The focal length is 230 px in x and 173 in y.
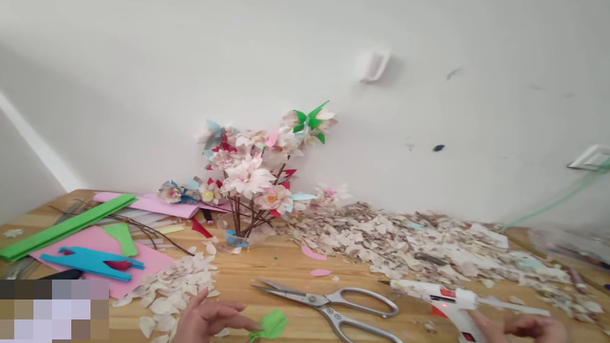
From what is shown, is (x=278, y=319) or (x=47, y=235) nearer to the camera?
(x=278, y=319)

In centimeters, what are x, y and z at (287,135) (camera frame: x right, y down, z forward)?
(-3.7, -8.7, 44.5)

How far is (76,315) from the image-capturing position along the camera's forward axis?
8.81 inches

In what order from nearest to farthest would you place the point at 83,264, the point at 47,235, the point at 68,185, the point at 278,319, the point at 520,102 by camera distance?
the point at 278,319 < the point at 83,264 < the point at 47,235 < the point at 68,185 < the point at 520,102

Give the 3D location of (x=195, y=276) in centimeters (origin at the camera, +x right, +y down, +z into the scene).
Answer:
(-17.1, 22.1, 30.3)

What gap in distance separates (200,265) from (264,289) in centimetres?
12.1

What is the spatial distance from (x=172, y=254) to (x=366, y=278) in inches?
14.00

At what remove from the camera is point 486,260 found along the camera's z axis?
552 mm

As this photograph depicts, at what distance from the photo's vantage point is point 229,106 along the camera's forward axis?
0.574 m

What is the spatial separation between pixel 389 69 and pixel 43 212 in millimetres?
805

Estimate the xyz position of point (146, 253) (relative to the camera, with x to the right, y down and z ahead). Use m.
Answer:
(-0.273, 0.187, 0.323)

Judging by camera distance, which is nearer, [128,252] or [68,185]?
[128,252]

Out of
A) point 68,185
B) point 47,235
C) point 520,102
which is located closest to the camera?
point 47,235

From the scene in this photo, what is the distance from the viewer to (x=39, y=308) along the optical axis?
0.704ft

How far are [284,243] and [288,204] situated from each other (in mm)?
126

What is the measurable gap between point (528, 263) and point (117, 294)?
0.822 m

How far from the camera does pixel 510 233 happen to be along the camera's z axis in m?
0.766

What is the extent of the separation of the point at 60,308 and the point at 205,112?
578 mm

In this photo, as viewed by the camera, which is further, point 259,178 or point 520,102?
point 520,102

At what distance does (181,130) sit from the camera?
561 mm

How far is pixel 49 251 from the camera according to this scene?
0.881 feet

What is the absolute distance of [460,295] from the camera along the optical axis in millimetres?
315

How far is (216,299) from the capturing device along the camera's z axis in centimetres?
27.9
